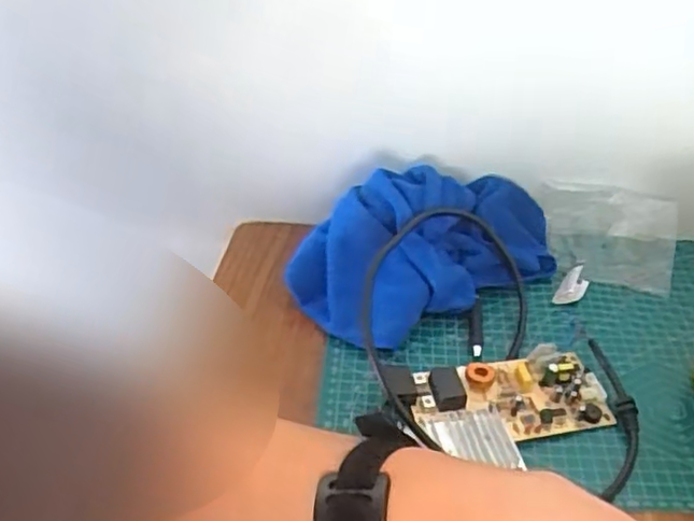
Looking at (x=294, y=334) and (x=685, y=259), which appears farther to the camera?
(x=685, y=259)

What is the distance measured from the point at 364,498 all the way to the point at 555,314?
0.33m

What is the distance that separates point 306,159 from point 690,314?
1.270 ft

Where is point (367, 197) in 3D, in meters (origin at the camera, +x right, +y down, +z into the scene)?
(0.018, -0.052, 0.572)

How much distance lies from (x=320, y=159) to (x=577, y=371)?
1.060 ft

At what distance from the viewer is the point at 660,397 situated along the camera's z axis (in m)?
0.52

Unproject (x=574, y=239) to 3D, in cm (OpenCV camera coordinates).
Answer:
(21.7, -2.0, 64.4)

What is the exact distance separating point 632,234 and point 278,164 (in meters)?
0.35

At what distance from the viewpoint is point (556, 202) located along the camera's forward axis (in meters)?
0.65

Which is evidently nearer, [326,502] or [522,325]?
[326,502]

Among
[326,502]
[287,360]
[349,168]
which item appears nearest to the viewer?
[326,502]

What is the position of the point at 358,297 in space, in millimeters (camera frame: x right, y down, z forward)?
(11, 31, 577)

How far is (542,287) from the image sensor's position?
2.007 ft

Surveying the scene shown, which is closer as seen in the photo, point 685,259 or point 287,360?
point 287,360

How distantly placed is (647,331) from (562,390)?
0.12 m

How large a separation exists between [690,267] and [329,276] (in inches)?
13.60

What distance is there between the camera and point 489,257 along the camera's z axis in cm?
60.6

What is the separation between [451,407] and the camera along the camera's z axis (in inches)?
19.20

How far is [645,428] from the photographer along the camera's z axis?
19.19 inches

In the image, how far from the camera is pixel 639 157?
61.9 centimetres

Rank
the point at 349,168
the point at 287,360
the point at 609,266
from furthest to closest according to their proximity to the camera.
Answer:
the point at 349,168, the point at 609,266, the point at 287,360

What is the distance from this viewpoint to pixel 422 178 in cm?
59.8

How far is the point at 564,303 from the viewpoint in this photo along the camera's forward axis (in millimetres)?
595
